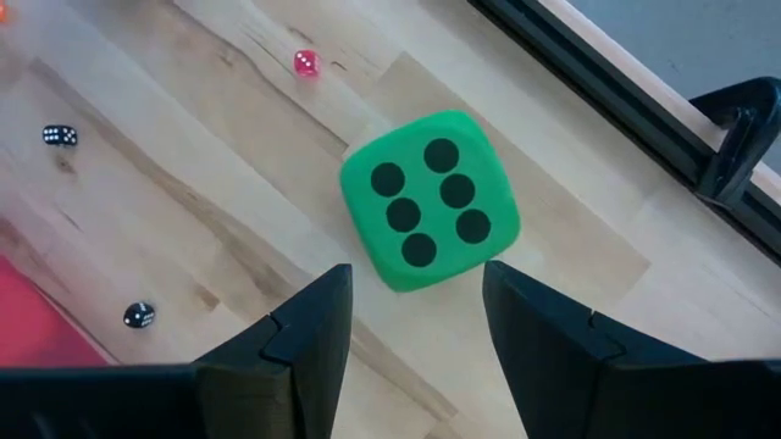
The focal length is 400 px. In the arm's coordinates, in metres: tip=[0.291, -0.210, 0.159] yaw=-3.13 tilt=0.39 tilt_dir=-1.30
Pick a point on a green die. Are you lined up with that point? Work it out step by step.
Green die: pixel (427, 201)
Spot straight below the gripper: (428, 259)
Offset right in the picture ≈ 0.000 m
Offset up in the picture ≈ 0.029 m
Picture right, in the arm's axes = (cos(yaw), sin(yaw)) = (cos(-3.13), sin(-3.13)) = (-1.000, -0.012)
Picture up, in the arm's axes = (-sin(yaw), cos(yaw)) = (0.012, -1.000)
Move = offset right × picture right + offset up × picture up = 0.000 × (-1.000, -0.012) + 0.029 × (0.012, -1.000) = (0.000, -0.029) m
Target = tip + move = (0.291, -0.210) + (0.000, -0.029) = (0.291, -0.239) m
Length of the move = √(0.000² + (-0.029)²) = 0.029 m
Lined up (within 0.02 m)? 0.029 ≥ 0.02, so no
